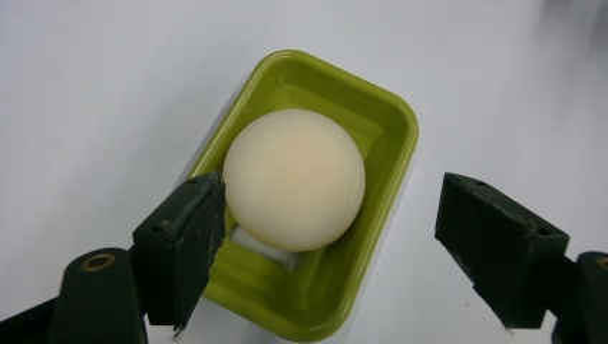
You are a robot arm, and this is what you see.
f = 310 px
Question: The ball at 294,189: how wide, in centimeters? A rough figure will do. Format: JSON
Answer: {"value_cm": 7}

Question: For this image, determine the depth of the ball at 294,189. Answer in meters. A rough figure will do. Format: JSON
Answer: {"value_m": 0.14}

